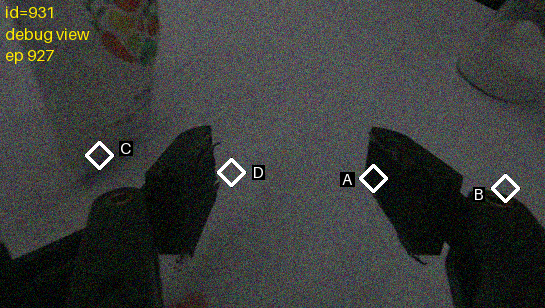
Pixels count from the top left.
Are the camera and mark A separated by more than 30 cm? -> no
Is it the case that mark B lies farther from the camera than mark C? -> yes
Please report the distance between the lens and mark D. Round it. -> about 16 cm
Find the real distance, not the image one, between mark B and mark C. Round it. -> about 27 cm
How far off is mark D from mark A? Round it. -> about 9 cm
